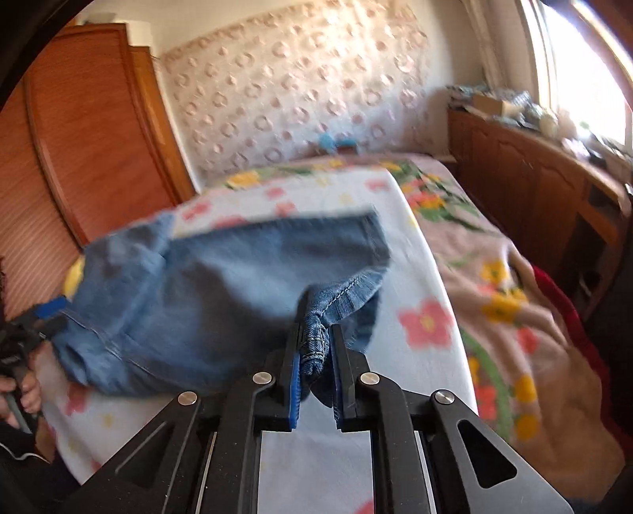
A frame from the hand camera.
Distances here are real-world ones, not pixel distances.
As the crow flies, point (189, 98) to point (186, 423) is 2.614 m.
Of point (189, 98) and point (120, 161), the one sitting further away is point (189, 98).
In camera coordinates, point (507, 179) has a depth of 1.043 m.
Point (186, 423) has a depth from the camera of 0.056 m.
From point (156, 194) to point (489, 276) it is 1.720 m.
